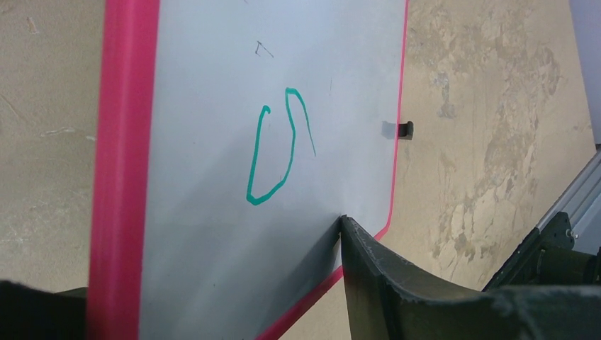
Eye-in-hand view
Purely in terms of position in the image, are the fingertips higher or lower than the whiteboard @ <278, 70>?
Lower
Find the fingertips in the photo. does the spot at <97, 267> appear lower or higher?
Lower
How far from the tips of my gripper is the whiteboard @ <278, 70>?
Approximately 7.3 cm
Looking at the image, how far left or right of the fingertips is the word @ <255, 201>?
0.9 cm left
